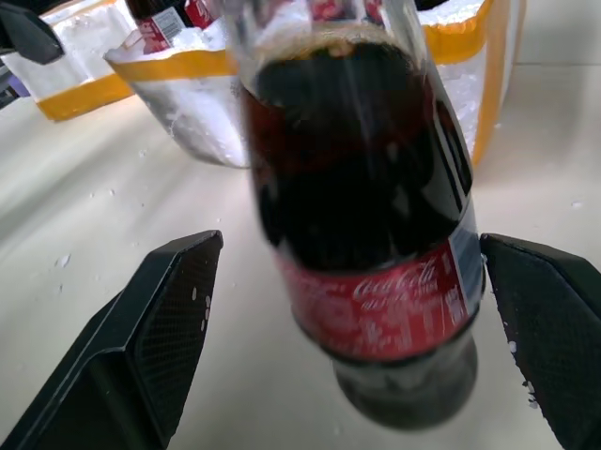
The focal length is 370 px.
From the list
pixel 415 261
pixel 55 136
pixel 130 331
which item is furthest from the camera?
pixel 55 136

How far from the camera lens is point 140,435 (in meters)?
0.06

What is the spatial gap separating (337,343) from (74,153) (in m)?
0.45

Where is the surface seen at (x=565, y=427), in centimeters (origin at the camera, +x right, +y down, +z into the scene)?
(4.9, 3.7, 6.7)

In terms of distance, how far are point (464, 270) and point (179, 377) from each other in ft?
0.23

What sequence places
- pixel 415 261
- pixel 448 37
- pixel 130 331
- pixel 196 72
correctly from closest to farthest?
1. pixel 130 331
2. pixel 415 261
3. pixel 448 37
4. pixel 196 72

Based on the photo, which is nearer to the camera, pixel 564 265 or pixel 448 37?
pixel 564 265

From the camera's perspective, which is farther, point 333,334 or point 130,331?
point 333,334

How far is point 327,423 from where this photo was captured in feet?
0.49

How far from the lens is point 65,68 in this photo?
0.47m

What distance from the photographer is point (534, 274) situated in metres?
0.08

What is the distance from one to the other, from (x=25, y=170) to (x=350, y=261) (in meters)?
0.50

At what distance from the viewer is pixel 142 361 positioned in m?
0.06

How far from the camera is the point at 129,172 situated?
0.35 m

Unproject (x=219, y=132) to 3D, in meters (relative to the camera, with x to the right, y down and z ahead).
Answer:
(-0.055, -0.066, 0.266)

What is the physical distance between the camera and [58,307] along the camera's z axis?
0.26m

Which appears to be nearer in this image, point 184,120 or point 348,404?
point 348,404

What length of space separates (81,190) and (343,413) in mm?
328

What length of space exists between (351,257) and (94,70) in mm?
521

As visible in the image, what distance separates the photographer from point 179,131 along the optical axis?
11.14 inches

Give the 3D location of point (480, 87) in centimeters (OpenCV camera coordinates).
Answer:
(8.5, -6.3, 17.0)

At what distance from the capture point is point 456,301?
91mm

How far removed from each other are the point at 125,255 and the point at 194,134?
0.340 feet
